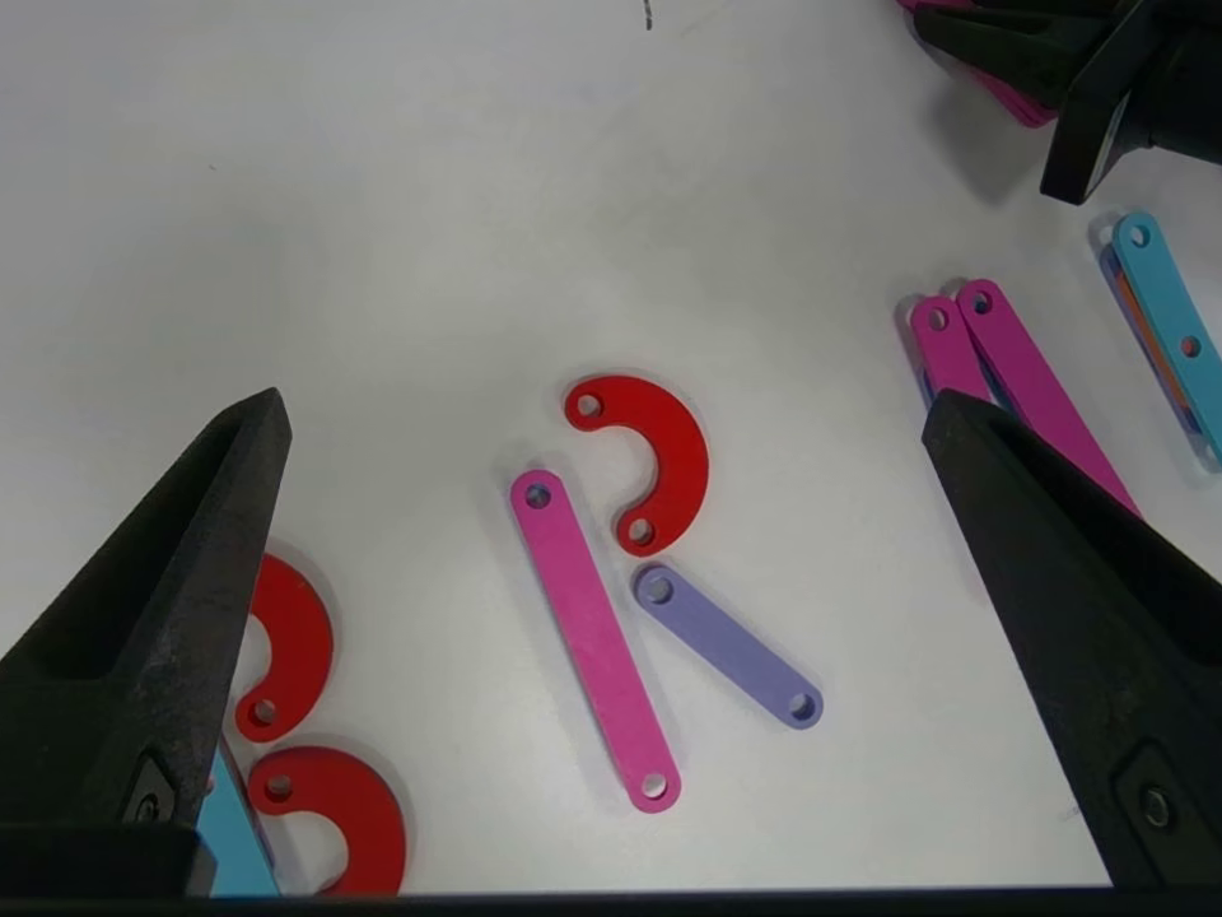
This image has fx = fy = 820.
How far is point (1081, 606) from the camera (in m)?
0.087
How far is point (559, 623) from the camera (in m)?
0.296
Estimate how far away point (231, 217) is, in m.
0.301
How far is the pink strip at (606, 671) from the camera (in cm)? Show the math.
True size ≈ 13.1 cm
Edge pixels: (528, 473), (662, 810)
Size in pixels = √((662 − 528)² + (810 − 473)²) = 363 px
Distance = focal length × true size ÷ size in pixels = 820 × 13.1 ÷ 363 = 29.6 cm
